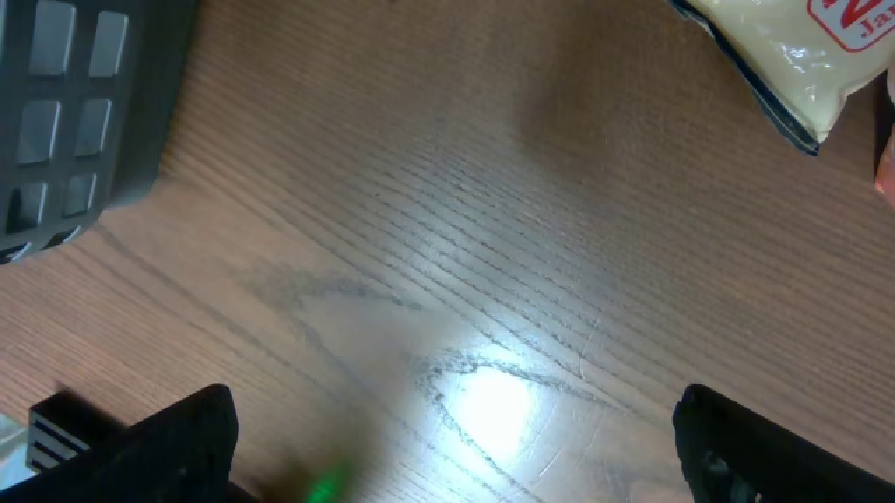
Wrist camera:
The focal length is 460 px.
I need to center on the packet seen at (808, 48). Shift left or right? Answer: right
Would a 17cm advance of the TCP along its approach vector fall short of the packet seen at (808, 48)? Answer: no
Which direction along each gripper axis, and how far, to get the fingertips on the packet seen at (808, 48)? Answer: right by 10.5cm, up by 6.8cm, forward by 7.4cm
